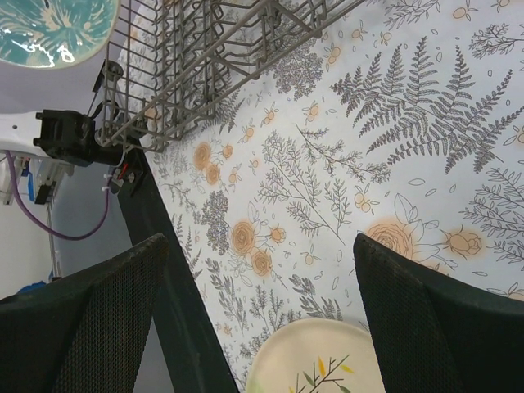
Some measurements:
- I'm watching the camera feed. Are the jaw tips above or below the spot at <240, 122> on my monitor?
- Below.
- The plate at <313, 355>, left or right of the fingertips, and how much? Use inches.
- Right 1.9 inches.
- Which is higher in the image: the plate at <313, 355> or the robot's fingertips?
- The robot's fingertips.
